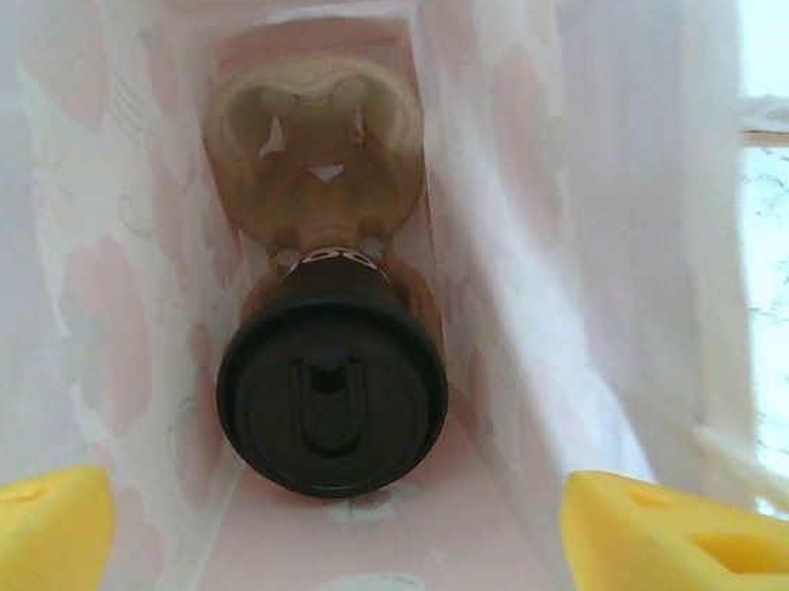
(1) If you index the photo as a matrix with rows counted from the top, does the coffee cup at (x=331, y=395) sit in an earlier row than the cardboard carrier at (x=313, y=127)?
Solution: no
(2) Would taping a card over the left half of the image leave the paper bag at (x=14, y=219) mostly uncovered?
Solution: no
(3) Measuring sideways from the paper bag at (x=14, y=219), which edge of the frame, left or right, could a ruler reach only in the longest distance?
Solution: right
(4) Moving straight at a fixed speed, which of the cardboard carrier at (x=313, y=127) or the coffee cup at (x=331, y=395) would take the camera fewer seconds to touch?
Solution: the coffee cup
